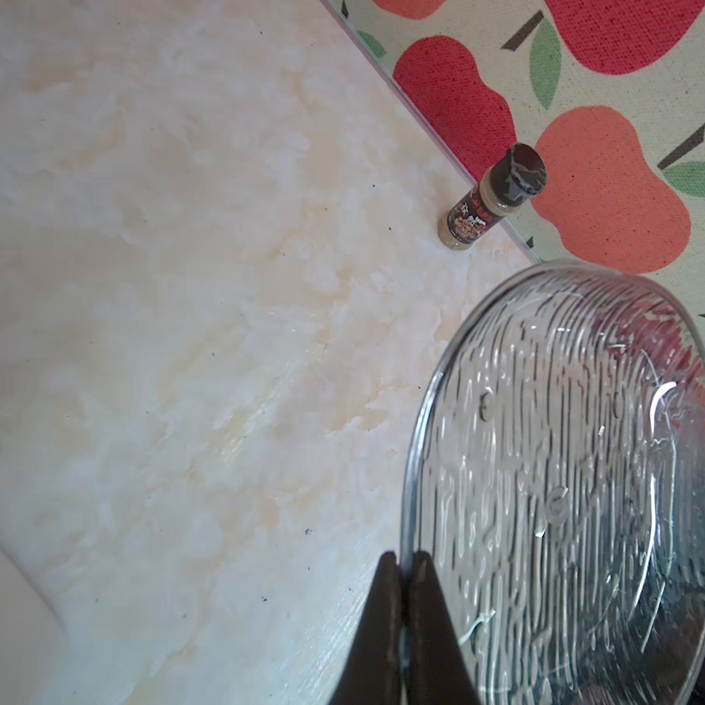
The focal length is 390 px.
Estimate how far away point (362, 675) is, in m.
0.060
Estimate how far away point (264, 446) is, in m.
0.280
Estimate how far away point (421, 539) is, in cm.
10.5
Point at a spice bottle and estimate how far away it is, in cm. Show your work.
Location: (492, 198)
Edges: (449, 248), (539, 154)
Span in pixels = √((539 - 449)² + (248 - 154)²) = 130 px
True span ≈ 11.0 cm
Depth = focal length · true span / span in pixels = 390 · 11.0 / 130 = 33.0 cm
